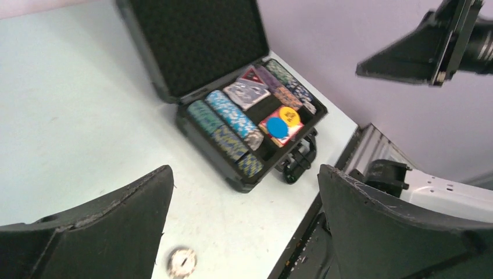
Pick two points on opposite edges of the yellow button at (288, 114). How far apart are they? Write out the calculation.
Real size ~ 5.1 cm
Endpoints: (282, 107), (298, 124)
Size in the image = sqrt((298 - 282)**2 + (124 - 107)**2) = 23 px
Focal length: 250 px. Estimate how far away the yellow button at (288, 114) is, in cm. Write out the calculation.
Distance = focal length * real size / size in the image = 250 * 5.1 / 23 = 55.4 cm
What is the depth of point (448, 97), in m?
0.617
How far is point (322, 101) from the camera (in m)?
0.742
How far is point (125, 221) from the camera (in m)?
0.092
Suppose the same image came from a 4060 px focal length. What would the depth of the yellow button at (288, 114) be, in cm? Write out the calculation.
Distance = focal length * real size / size in the image = 4060 * 5.1 / 23 = 900.3 cm
